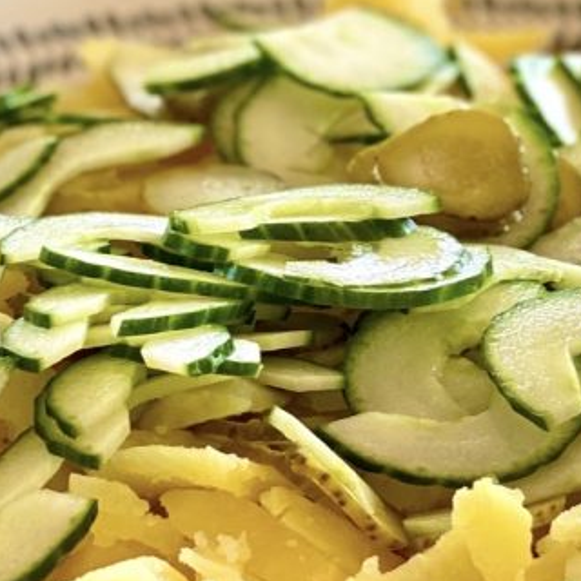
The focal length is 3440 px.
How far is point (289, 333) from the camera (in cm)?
64.3
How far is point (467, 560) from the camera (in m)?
0.59
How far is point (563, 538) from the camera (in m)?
0.60
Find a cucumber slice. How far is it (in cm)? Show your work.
Pixel: (451, 443)
Opposite edges: (331, 443), (572, 440)
Size in the image = √((572 − 331)² + (443 − 440)²) = 241 px
Real size ≈ 4.3 cm
Depth = focal length × real size ÷ size in the image = 3440 × 4.3 ÷ 241 = 61.4 cm
